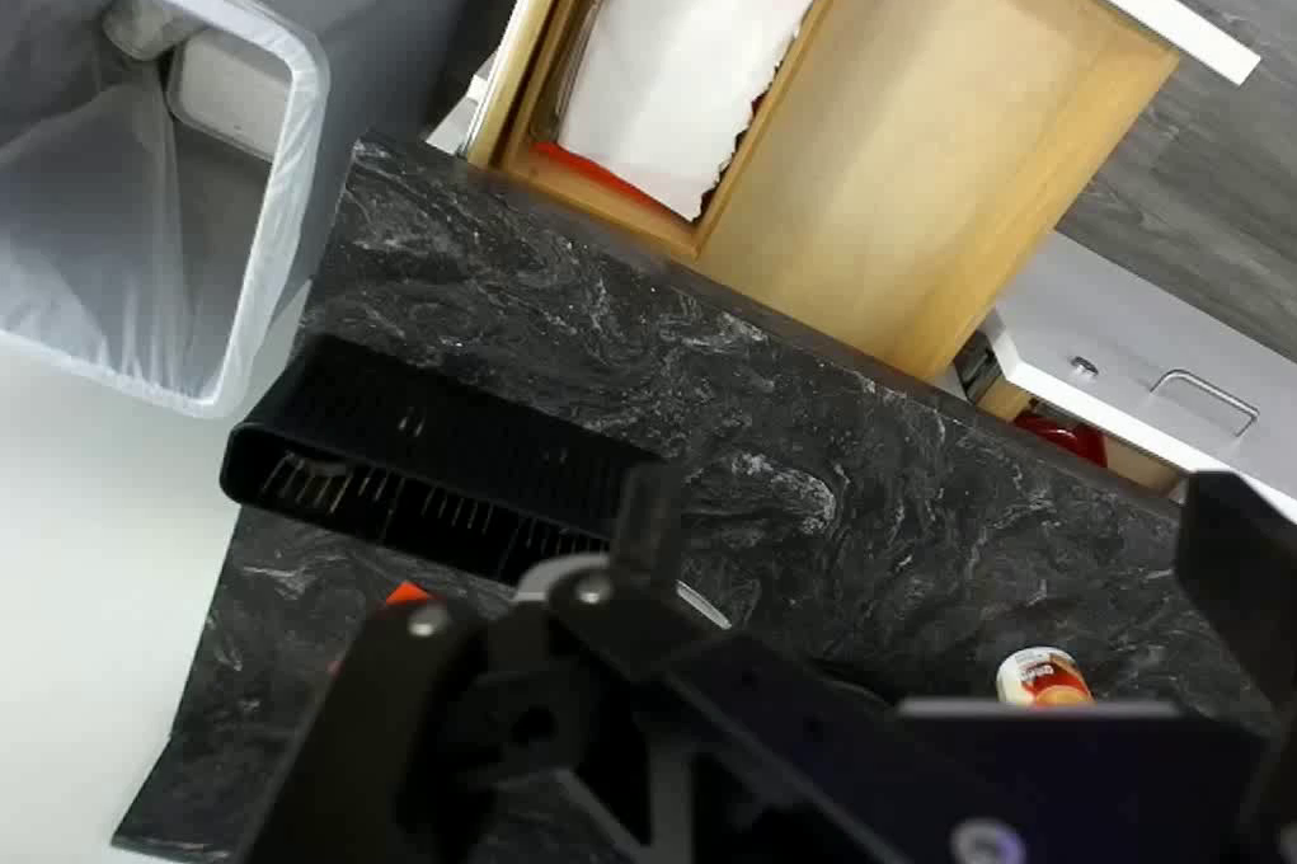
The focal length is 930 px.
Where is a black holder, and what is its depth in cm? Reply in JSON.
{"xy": [473, 431], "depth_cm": 60.4}
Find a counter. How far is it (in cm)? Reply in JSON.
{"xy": [598, 292], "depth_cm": 60.2}
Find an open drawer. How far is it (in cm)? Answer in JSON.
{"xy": [930, 114], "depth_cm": 68.9}
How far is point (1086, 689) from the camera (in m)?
0.799
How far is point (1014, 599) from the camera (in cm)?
76.1
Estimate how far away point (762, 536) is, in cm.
71.9
